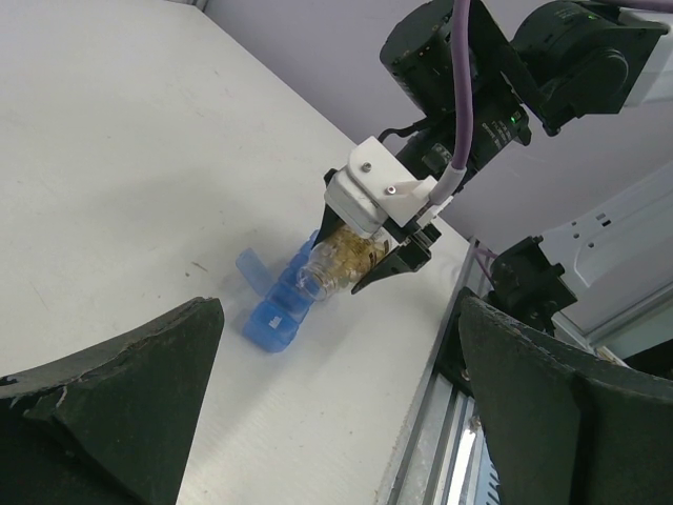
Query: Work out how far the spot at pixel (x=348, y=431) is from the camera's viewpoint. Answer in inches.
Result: ~13.3 inches.
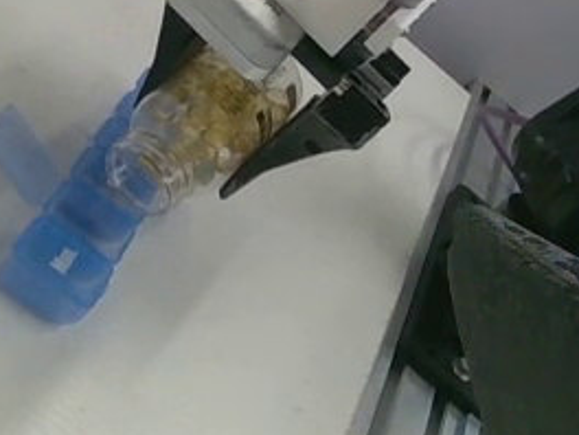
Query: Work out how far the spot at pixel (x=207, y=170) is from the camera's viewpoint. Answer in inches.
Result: ~14.1 inches.
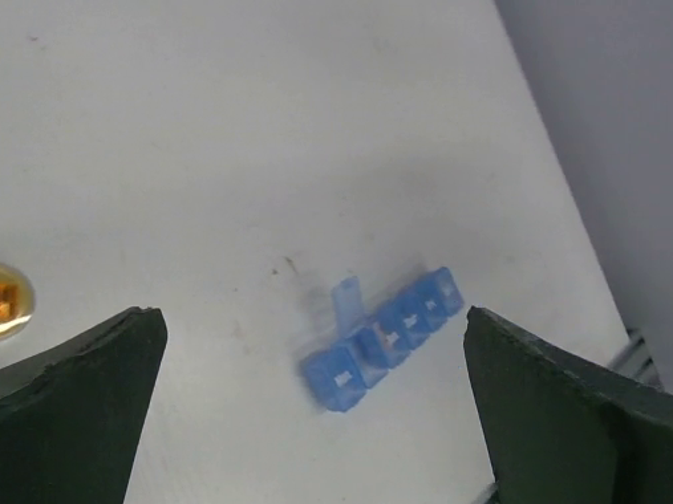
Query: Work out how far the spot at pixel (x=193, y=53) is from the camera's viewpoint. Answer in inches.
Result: ~14.7 inches.
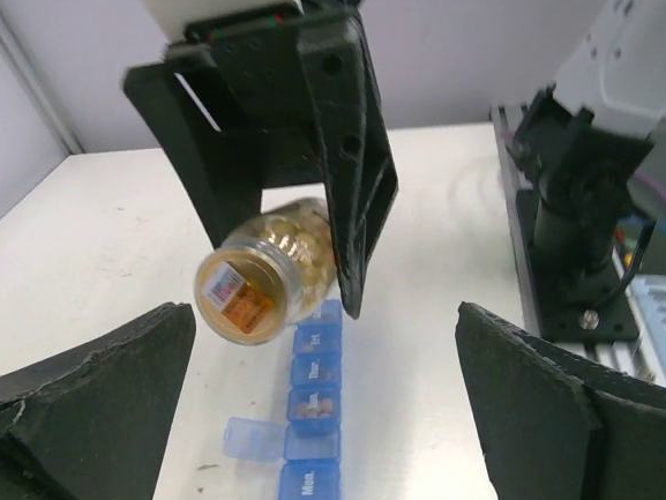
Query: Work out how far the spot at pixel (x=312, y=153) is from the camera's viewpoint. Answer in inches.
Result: ~9.1 inches.
